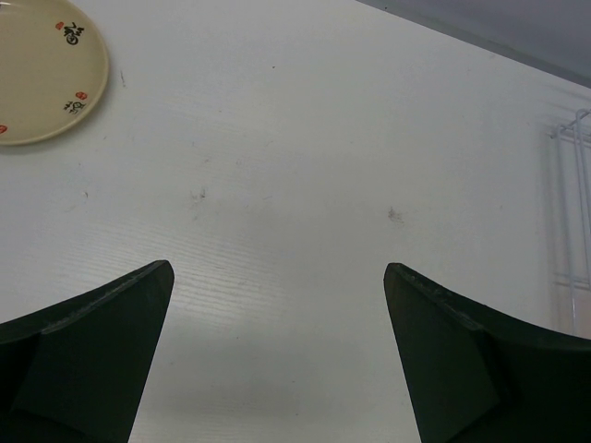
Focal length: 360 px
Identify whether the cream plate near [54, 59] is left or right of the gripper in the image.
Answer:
left
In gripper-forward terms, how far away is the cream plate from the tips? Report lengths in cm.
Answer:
23.3
